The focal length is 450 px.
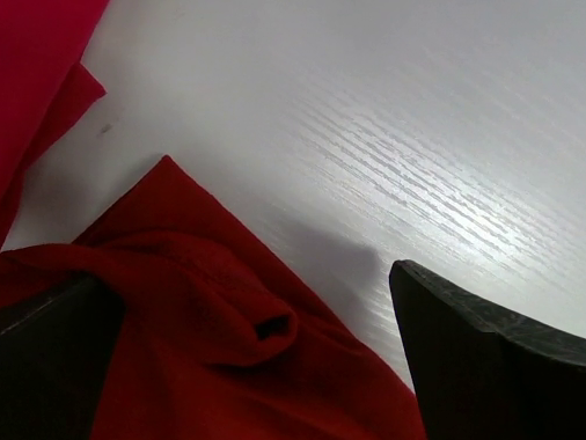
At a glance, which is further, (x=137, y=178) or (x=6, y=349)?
(x=137, y=178)

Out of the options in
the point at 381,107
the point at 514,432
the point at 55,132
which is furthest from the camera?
the point at 381,107

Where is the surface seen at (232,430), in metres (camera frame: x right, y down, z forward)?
(-0.021, 0.074, 0.158)

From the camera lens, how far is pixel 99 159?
0.148 m

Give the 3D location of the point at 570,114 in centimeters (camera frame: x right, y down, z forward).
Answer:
(9.8, -3.7, 16.3)

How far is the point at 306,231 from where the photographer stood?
0.159 metres

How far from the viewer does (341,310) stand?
0.538 ft

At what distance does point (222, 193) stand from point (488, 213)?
0.310 feet

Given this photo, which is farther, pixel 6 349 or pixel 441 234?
pixel 441 234

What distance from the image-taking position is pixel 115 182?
5.89 inches

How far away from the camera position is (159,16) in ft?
0.473

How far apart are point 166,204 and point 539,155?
131 mm

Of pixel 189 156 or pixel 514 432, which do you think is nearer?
pixel 514 432

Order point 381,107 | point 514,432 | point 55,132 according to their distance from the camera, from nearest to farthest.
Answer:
1. point 514,432
2. point 55,132
3. point 381,107

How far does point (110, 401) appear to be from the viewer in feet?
0.498

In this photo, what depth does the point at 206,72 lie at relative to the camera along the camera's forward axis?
0.148 meters

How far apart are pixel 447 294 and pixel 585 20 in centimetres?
11.8

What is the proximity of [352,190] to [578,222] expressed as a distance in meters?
0.085

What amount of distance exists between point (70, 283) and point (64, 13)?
72 millimetres

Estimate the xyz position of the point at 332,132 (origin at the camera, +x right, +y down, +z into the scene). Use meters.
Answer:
(0.013, -0.030, 0.155)

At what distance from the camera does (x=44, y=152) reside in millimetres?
146

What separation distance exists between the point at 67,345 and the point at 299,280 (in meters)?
0.077

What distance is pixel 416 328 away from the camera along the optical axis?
12.4 centimetres
